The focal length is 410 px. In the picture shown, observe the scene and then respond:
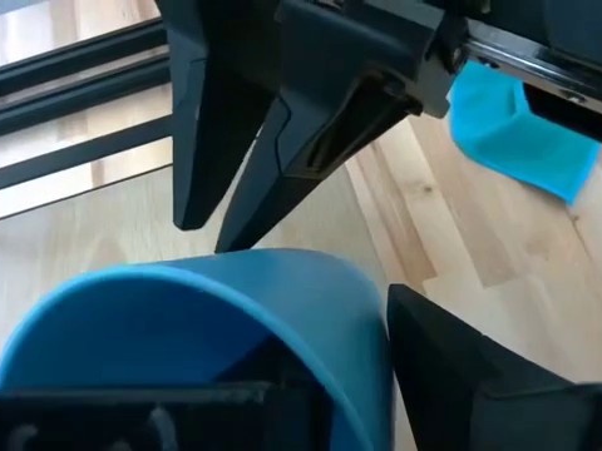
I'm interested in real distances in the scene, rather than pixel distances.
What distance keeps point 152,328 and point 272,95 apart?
3.25 inches

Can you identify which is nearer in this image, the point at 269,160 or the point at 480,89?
the point at 269,160

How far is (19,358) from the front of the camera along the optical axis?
0.079 metres

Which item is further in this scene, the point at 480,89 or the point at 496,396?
the point at 480,89

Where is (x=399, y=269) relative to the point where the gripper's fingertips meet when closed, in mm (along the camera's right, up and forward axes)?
(63, -16, 217)

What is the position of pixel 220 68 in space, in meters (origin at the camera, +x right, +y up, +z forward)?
(-0.022, 0.044, 0.115)

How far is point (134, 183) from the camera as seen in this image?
219mm

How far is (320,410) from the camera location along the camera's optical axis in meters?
0.057

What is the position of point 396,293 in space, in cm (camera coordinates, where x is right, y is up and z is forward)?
(2.3, -1.6, 9.6)

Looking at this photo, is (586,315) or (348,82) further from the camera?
(586,315)

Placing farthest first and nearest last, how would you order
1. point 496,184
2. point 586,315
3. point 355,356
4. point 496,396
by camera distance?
point 496,184, point 586,315, point 355,356, point 496,396

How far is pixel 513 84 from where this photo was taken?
1.187 ft

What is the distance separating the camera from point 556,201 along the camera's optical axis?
322mm

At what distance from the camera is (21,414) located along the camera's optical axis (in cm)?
3.6

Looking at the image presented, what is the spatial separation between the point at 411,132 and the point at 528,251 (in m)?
0.144

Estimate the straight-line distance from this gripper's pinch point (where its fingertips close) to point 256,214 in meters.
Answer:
0.038

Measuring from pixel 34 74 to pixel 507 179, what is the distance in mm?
493

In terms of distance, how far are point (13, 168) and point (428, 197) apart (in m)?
0.284

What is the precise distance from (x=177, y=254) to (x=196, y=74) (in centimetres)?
10.8

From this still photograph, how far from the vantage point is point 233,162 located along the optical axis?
0.135 meters

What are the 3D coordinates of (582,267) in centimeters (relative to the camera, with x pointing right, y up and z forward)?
(21.9, -3.3, 30.1)

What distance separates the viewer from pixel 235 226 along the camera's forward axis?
11.5cm

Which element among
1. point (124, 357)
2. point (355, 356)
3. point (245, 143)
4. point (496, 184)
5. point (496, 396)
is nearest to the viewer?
point (496, 396)

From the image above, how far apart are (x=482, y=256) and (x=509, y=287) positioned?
32mm

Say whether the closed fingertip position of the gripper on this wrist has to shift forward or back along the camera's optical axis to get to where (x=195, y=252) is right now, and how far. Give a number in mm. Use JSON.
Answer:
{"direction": "forward", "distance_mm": 90}

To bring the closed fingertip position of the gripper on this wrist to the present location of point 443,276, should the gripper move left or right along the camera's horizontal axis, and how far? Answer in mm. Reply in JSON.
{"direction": "right", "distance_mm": 97}

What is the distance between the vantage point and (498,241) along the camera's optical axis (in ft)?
1.048
